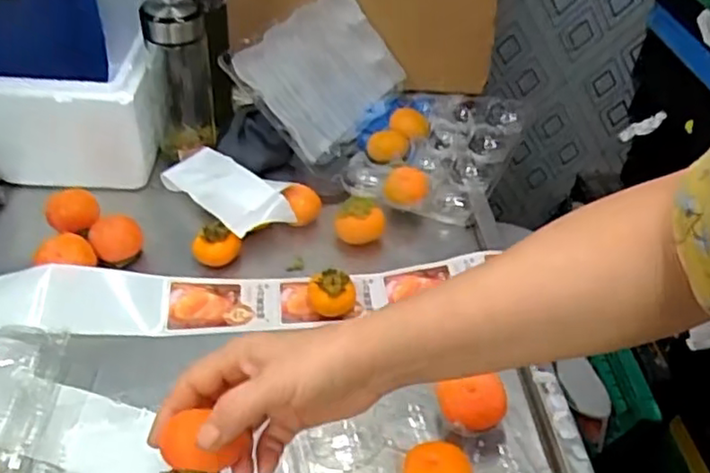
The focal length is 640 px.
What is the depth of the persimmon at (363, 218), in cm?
68.5
